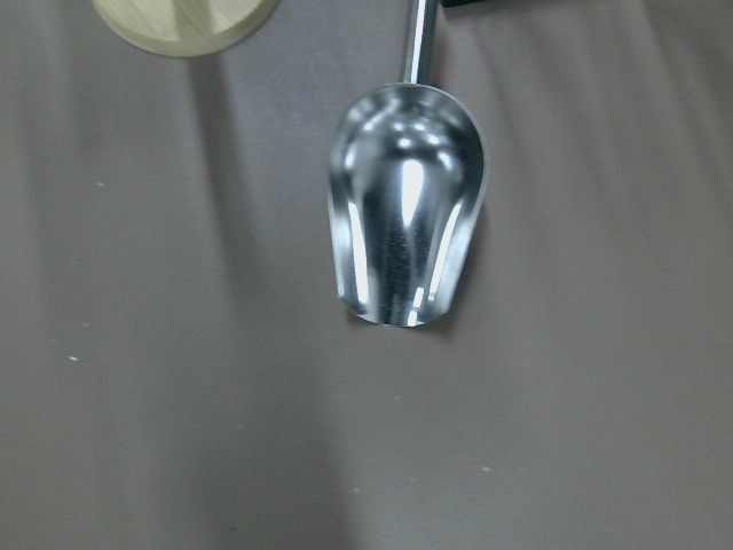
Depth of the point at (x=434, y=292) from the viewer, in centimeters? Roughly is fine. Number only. 33
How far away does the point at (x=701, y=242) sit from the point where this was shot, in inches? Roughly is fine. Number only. 14
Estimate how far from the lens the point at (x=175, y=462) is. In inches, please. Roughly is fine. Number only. 13
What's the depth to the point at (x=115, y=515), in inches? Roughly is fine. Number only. 13
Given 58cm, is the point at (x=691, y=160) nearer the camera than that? Yes
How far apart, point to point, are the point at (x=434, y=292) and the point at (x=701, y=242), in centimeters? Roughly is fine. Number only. 18
